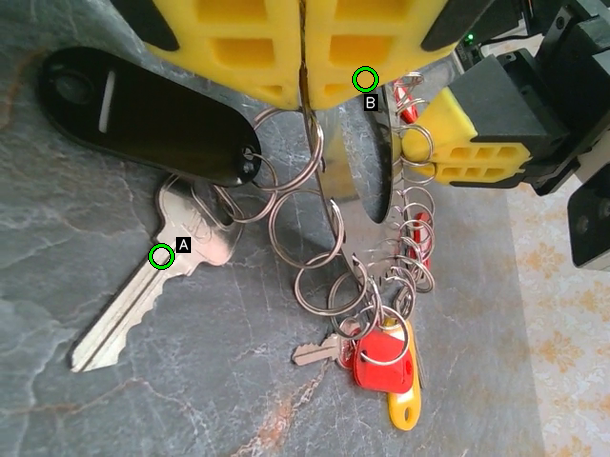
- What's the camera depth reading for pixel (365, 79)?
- About 7.4 cm from the camera.
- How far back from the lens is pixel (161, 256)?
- 8.2 cm.
